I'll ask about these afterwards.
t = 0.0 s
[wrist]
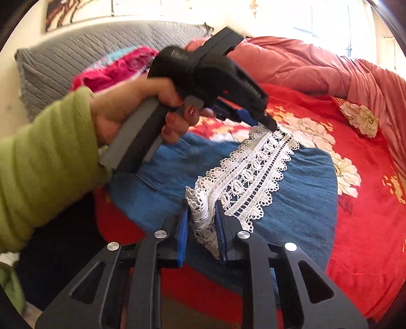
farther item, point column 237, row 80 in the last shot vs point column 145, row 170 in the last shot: point column 145, row 170 in the last shot
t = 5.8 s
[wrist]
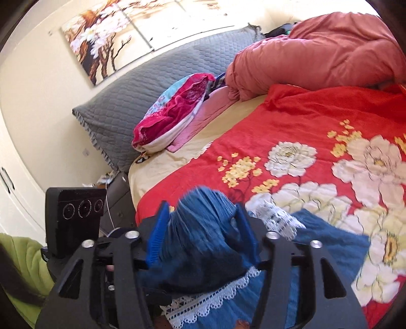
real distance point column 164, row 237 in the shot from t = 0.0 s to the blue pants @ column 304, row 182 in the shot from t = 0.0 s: 0.178 m
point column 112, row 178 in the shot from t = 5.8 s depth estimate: 1.013 m
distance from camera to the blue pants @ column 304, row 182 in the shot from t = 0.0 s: 0.166 m
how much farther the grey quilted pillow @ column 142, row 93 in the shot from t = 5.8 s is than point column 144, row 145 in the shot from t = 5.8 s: 0.256 m
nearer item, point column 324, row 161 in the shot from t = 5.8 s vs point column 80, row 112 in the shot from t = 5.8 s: point column 324, row 161 in the shot from t = 5.8 s
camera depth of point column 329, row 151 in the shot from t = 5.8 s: 0.220 m
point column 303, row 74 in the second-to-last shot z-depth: 0.412 m
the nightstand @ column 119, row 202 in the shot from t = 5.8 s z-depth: 0.925 m
